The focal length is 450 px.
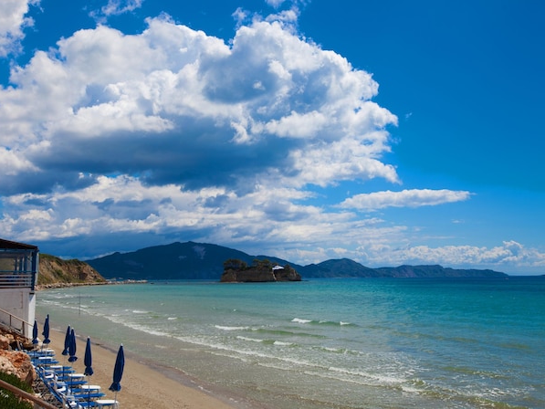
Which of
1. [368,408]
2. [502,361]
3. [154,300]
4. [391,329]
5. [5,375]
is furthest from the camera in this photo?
[154,300]

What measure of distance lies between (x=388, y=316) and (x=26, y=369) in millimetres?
39790

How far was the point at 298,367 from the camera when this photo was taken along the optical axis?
22.2m

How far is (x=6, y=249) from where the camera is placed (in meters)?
24.4

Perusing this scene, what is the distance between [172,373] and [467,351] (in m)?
17.7

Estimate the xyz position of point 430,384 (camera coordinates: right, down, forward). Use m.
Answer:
(6.67, 7.63, 19.12)

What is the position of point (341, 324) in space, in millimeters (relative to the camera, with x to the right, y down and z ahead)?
(6221, 10787, 40523)

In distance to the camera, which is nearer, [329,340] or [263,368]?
[263,368]

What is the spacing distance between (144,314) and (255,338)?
72.7ft

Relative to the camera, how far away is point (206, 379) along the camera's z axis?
20127 millimetres

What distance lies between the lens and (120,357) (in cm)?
1458

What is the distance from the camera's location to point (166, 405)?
1599 centimetres

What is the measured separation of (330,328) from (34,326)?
23229 mm

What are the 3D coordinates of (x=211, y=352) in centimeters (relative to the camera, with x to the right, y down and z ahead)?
(-357, 866, 2628)

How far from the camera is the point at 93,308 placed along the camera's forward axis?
193 feet

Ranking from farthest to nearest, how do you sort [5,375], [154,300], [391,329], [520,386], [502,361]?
[154,300]
[391,329]
[502,361]
[520,386]
[5,375]

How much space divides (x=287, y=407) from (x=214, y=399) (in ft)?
9.45

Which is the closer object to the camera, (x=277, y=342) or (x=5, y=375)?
(x=5, y=375)

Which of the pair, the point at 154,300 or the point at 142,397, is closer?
the point at 142,397

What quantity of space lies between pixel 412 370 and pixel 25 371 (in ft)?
54.8

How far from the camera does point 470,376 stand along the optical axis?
67.9 ft

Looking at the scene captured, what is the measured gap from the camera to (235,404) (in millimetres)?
16282

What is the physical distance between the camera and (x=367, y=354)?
26.0m
